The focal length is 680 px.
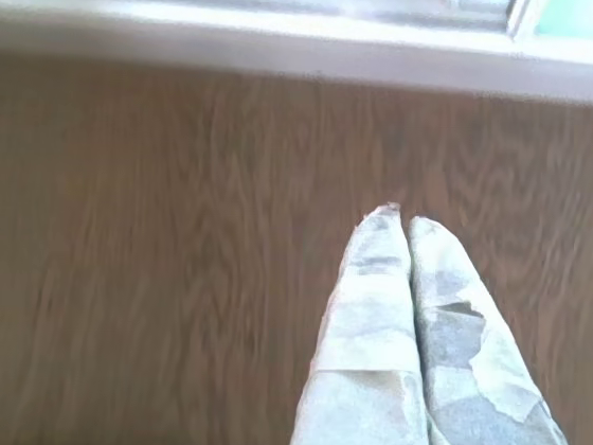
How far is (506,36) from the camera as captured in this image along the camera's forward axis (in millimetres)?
619

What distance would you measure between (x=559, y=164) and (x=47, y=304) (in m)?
0.509

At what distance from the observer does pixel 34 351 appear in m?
0.642

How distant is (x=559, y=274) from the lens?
2.064 ft

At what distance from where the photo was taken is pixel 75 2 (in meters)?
0.662

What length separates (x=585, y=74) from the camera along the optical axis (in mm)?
638

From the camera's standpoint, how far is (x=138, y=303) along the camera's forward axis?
649 mm

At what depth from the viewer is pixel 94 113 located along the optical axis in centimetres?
70.4

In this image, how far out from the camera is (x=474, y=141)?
0.669 metres

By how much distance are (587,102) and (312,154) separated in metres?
0.278

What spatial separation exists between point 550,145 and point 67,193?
0.474 m

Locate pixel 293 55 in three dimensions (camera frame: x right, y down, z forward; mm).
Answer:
(0, -160, 676)

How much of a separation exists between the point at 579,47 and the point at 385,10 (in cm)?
17.8

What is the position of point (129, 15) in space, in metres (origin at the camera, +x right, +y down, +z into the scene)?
(-0.152, -0.190, 0.658)

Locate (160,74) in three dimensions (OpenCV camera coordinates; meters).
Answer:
(-0.135, -0.147, 0.711)

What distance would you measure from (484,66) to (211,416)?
16.29 inches

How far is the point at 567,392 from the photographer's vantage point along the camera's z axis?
1.970 ft

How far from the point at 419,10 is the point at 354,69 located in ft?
0.276
